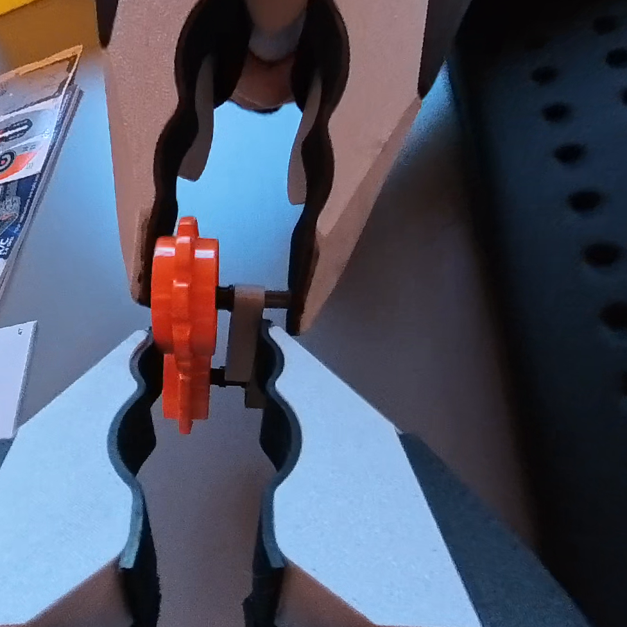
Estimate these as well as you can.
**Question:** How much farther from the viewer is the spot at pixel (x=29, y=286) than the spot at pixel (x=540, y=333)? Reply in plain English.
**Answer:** The gap is 9.9 cm.

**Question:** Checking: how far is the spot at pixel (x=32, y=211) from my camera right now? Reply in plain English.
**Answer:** Roughly 30.5 cm.

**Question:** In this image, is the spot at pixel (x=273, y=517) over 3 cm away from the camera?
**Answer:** Yes

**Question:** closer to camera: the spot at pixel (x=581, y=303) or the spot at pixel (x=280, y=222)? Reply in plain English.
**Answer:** The spot at pixel (x=581, y=303) sits closer.

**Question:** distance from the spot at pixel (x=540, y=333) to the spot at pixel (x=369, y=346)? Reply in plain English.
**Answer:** I get 5.9 cm.

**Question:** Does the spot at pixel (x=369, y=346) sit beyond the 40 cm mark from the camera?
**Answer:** No

